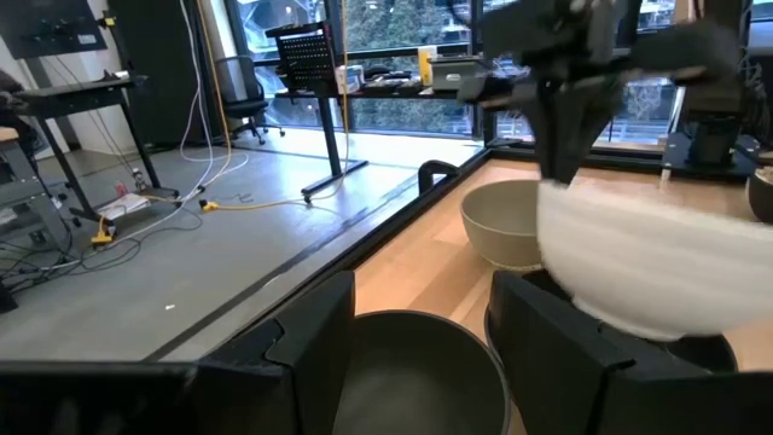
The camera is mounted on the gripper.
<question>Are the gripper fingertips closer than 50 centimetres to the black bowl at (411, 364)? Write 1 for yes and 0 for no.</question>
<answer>1</answer>
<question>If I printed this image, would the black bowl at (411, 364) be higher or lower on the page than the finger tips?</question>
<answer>lower</answer>
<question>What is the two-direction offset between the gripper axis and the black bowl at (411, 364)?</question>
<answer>0.6 centimetres to the right; 15.3 centimetres down</answer>
